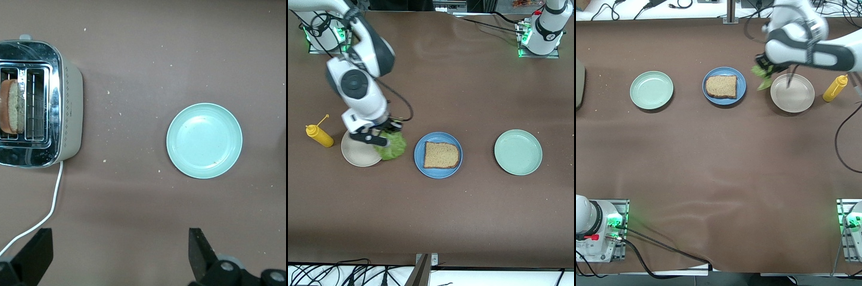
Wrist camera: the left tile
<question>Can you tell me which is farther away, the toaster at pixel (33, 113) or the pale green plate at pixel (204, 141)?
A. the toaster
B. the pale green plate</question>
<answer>B.</answer>
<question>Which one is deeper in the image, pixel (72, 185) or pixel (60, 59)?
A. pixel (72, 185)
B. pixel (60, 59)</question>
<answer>A.</answer>
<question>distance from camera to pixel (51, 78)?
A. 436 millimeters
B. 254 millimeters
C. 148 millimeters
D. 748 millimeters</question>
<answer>A.</answer>
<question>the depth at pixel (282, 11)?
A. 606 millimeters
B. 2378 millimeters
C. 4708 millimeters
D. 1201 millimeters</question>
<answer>A.</answer>
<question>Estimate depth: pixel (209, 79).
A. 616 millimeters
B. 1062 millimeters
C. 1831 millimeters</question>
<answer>A.</answer>
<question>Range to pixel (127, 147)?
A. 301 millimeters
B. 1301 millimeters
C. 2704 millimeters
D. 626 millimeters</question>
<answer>D.</answer>
